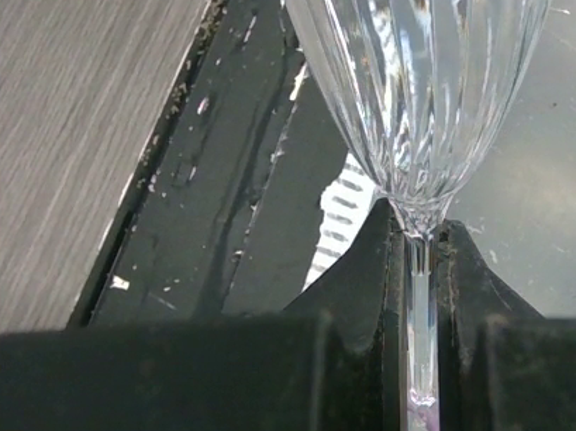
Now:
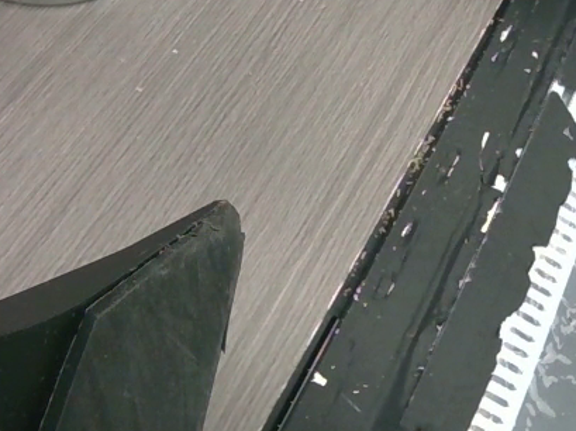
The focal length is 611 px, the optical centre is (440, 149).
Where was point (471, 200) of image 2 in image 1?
[274, 66]
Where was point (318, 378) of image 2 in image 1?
[119, 282]
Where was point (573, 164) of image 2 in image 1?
hidden
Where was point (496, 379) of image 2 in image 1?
[321, 251]
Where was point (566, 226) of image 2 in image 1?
hidden
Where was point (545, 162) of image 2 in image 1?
hidden
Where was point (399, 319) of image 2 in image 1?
[206, 204]
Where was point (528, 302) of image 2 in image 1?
[348, 168]
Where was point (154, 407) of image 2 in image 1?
on the gripper
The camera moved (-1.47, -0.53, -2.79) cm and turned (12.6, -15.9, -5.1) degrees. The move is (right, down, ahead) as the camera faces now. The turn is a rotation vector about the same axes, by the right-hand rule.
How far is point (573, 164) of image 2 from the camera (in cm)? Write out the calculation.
Match in image 1: hidden, so can't triangulate
Depth ≈ 45.8 cm
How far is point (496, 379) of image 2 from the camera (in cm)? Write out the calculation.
Match in image 1: (321, 251)
Lens distortion: small
With the camera's turn undone = (321, 251) rotated by (-12.6, 15.9, 5.1) degrees = (475, 390)
Parallax in x = 475 - 496 = -21 px
Pixels from centre = 475 - 440 = 35 px
Depth = (focal length · move right - pixels from centre · move ahead) / parallax = (611 · (-1.47) - 35 · (-2.79)) / (-21) = (-898.17 - (-97.65)) / (-21) = -800.52 / (-21) = 38.1 cm
